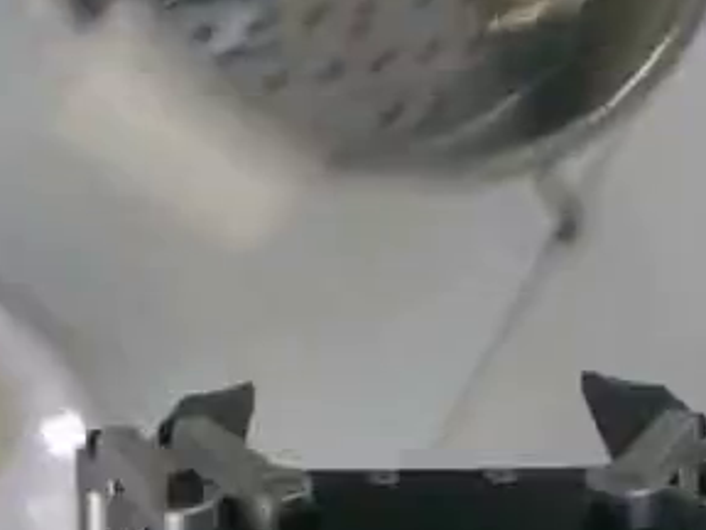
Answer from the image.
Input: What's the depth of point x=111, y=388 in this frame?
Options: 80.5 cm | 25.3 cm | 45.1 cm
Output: 45.1 cm
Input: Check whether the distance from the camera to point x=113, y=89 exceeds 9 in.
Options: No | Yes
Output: Yes
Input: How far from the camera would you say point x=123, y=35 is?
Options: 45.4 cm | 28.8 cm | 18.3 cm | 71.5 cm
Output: 28.8 cm
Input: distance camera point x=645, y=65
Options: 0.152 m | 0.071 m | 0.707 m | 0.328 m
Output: 0.328 m
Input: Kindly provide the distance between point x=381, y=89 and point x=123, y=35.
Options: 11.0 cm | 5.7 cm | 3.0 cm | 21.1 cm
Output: 11.0 cm
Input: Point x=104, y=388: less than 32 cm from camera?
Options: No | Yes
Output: No
